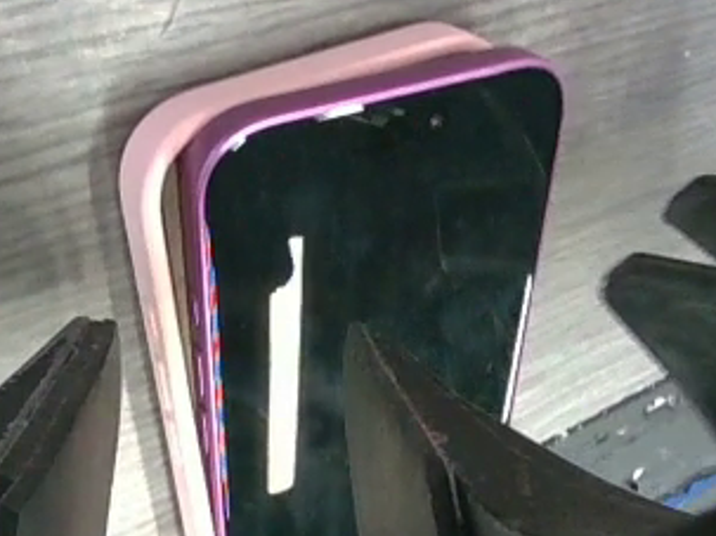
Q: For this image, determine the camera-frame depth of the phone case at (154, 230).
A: 14.1 centimeters
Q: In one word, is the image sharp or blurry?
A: Blurry
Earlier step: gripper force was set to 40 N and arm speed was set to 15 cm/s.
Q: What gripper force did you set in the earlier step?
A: 40 N
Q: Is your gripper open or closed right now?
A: Your gripper is open, with a wide gap between its fingers.
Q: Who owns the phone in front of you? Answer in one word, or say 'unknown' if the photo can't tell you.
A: Unknown
